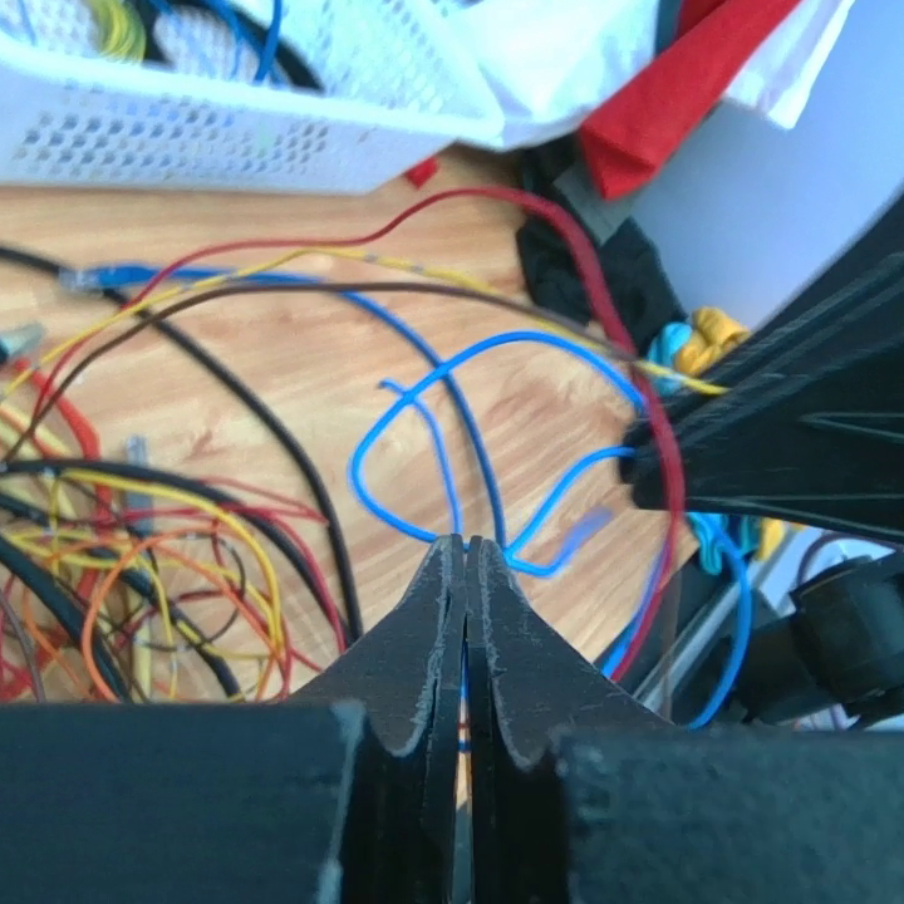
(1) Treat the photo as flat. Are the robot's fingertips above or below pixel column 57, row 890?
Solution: above
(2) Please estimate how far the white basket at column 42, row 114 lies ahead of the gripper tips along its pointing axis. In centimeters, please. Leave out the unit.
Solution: 23.5
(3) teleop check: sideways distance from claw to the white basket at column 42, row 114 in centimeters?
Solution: left: 17.5
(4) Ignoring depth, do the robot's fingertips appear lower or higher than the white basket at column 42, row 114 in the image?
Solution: lower
